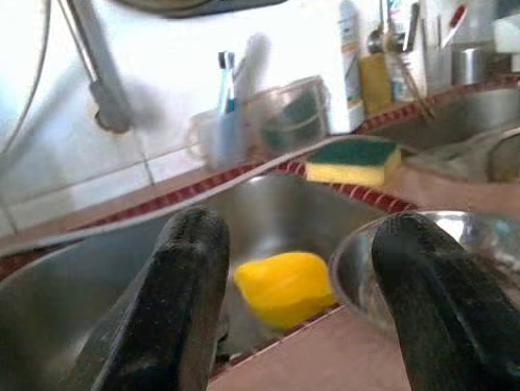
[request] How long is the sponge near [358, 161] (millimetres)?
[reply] 108 mm
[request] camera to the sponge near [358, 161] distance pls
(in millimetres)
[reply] 478 mm
